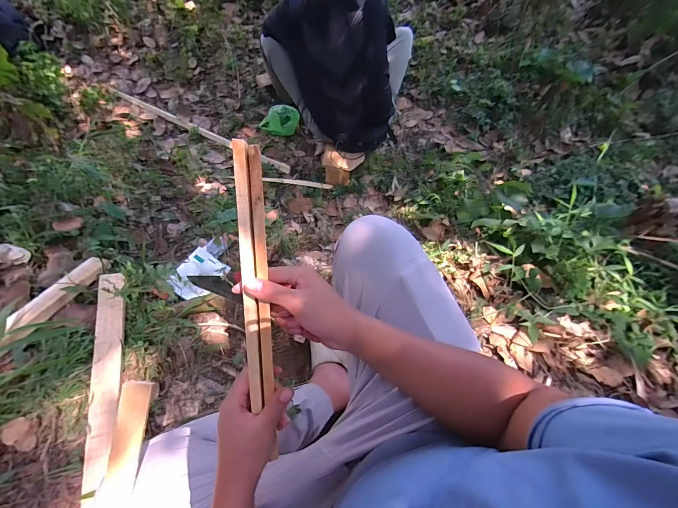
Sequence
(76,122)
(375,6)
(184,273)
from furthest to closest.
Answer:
(76,122) > (375,6) > (184,273)

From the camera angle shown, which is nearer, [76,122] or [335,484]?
[335,484]

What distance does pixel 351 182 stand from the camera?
5.212ft

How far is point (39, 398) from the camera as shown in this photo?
2.106 feet

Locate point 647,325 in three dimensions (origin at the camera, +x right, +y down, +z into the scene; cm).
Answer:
(101.0, 23.4, 105.9)

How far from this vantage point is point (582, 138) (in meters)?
1.98

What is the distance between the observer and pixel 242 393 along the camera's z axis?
419 millimetres

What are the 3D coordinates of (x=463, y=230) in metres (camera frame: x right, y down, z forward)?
(0.510, -0.095, 1.317)

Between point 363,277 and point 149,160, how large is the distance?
146.8 cm

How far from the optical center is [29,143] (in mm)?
1330

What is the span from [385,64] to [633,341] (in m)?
1.32

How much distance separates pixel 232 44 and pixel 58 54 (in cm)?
100.7

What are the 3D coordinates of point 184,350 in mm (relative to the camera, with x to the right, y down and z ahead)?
(-385, 240, 804)

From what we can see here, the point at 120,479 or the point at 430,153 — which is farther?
the point at 430,153

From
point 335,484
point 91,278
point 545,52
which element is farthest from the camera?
point 545,52

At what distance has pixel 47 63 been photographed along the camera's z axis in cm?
159.9

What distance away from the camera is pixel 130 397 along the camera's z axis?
495 millimetres

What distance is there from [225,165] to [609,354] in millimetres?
1698

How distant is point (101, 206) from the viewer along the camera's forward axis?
1139 mm

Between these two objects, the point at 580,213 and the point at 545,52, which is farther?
the point at 545,52

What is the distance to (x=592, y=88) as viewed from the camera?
214.4 cm

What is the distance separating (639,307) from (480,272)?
1.589 feet

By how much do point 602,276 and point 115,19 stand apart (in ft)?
9.37
